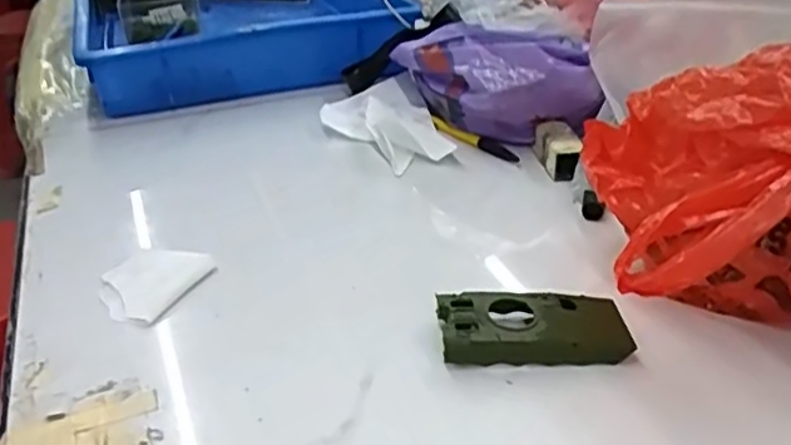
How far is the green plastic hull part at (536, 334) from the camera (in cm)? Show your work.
Endpoints: (440, 329), (628, 329)
True size ≈ 10.6 cm
Size in the image = 628 - 440 = 188 px
Focal length ≈ 740 px
Distance = focal length × true size / size in the image = 740 × 10.6 / 188 = 41.7 cm
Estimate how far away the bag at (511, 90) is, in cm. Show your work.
Endpoints: (390, 57), (602, 90)
True size ≈ 19.3 cm
Size in the image = √((602 - 390)² + (90 - 57)²) = 215 px
Distance = focal length × true size / size in the image = 740 × 19.3 / 215 = 66.4 cm
